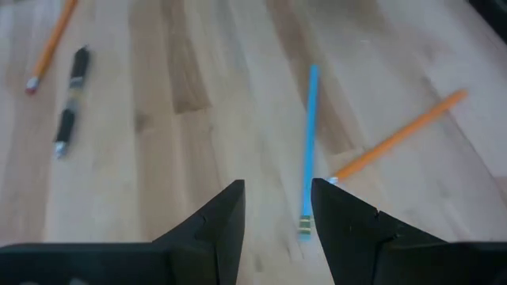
(1) To narrow the gap between the orange pencil at (400,135) and the light blue pencil at (310,142) by nudging only the light blue pencil at (310,142), which side of the light blue pencil at (310,142) do you touch, left or right, in the camera's view?
[a] left
[b] right
Solution: [a]
(2) If the light blue pencil at (310,142) were nudged slightly to the right in the image, would the gap between it and the orange pencil at (400,135) in the photo shrink?
[a] yes
[b] no
Solution: [a]
